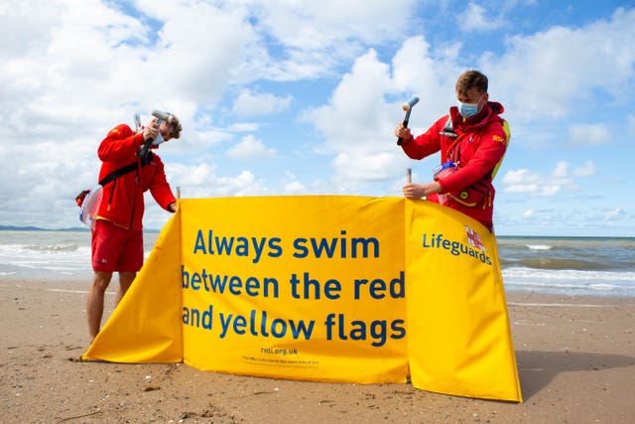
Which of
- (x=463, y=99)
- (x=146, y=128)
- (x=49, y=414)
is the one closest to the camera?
(x=49, y=414)

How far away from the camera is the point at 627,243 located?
40781 mm

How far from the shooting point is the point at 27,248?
22734mm

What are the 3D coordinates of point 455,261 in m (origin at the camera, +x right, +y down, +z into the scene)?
(0.84, 0.30, 2.93)

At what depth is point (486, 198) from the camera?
319 cm

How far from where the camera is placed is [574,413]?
8.75 feet

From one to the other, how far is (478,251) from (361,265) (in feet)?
2.38

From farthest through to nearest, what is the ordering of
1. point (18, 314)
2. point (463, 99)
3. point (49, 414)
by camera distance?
point (18, 314), point (463, 99), point (49, 414)

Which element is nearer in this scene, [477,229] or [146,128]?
[477,229]

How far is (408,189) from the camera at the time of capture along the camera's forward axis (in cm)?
303

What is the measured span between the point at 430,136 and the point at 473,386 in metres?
1.77

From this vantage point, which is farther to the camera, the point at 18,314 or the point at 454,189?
the point at 18,314

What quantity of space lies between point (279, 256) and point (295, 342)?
1.82ft

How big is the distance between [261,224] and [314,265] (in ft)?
1.46

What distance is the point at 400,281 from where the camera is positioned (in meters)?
3.10

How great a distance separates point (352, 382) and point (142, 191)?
2269 millimetres

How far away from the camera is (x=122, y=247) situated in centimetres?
386

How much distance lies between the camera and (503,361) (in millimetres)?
2803

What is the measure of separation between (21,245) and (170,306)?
27480mm

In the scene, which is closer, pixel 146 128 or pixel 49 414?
pixel 49 414

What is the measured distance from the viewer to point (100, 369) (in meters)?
3.35

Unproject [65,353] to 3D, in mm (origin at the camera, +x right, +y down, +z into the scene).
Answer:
(-1995, 1118, 3848)

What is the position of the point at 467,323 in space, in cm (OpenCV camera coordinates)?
(89, 66, 286)
